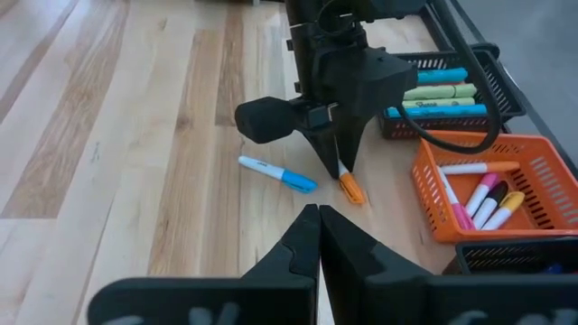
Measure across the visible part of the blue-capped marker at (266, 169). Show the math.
Actual size ≈ 8.8 cm
Endpoints: (238, 158), (315, 189)
Apparent size = √((315 - 238)² + (189 - 158)²) = 83 px
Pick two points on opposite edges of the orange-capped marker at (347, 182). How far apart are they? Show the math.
Actual size ≈ 4.4 cm
Endpoints: (339, 168), (360, 203)
Apparent size = √((360 - 339)² + (203 - 168)²) = 41 px
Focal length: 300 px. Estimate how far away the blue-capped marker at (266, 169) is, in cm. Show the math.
Depth = focal length · actual size / apparent size = 300 · 8.8 / 83 = 31.8 cm
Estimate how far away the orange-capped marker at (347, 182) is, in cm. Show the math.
Depth = focal length · actual size / apparent size = 300 · 4.4 / 41 = 32.2 cm
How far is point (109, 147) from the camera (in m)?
0.308
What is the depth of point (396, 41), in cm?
48.8
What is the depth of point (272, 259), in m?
0.066
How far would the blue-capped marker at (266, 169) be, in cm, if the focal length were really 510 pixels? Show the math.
Depth = focal length · actual size / apparent size = 510 · 8.8 / 83 = 54.1 cm
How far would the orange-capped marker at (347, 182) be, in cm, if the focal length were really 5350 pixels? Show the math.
Depth = focal length · actual size / apparent size = 5350 · 4.4 / 41 = 574.1 cm
